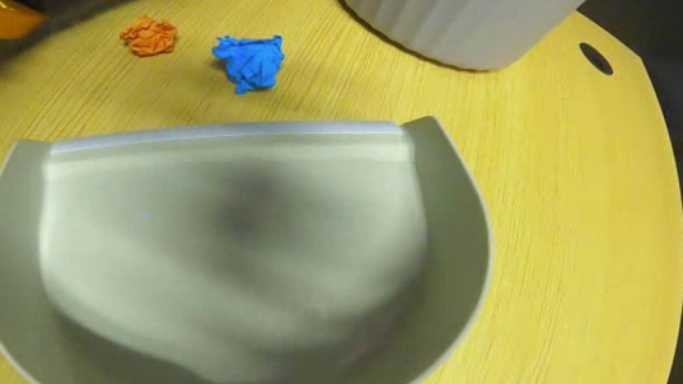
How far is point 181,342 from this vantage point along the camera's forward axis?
0.141 m

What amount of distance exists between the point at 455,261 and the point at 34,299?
6.88 inches

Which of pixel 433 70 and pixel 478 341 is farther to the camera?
pixel 433 70

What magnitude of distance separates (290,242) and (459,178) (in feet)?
0.261

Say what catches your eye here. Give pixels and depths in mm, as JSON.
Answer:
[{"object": "worktop", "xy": [565, 284], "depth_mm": 248}]

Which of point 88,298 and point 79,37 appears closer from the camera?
point 88,298

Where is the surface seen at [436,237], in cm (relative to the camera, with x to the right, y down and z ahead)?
(4.3, 2.1, 17.5)

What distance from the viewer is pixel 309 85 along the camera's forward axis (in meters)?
0.270

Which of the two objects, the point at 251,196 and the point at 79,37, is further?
the point at 79,37

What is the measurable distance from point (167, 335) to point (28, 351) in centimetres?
5.7

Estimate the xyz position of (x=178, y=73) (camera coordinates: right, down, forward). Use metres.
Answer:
(-0.105, -0.095, 0.251)

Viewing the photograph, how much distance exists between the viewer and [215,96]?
25.0cm

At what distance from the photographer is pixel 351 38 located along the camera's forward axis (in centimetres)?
30.1

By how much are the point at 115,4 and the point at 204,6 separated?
0.078 metres

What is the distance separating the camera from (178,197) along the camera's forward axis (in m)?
0.168

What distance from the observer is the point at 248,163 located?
0.179 meters

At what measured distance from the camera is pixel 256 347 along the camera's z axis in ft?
0.484

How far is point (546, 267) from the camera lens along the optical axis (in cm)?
24.9
